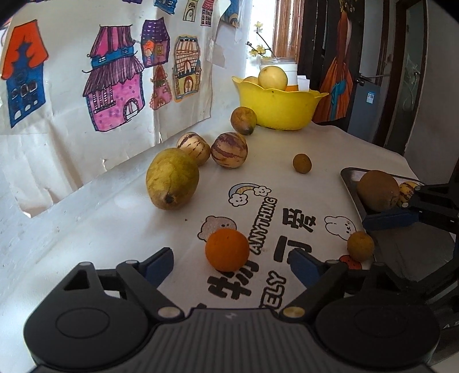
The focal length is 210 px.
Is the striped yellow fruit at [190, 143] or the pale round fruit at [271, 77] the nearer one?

the striped yellow fruit

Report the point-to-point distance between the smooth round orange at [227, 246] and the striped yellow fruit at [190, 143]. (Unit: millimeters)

roughly 161 mm

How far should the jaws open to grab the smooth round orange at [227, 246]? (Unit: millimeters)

roughly 32 mm

